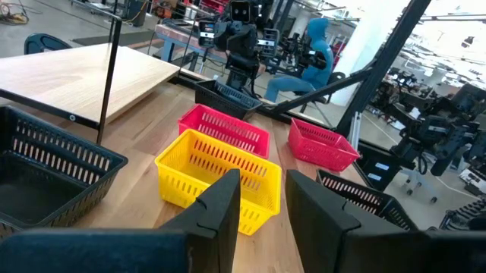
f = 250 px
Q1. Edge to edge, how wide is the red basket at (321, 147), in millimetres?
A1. Probably around 157 millimetres.

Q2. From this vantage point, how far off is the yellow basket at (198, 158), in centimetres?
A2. Somewhere near 38.2 centimetres.

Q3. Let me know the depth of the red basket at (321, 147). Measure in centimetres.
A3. Approximately 53.1 centimetres.

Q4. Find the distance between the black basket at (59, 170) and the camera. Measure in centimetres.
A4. Somewhere near 27.4 centimetres.

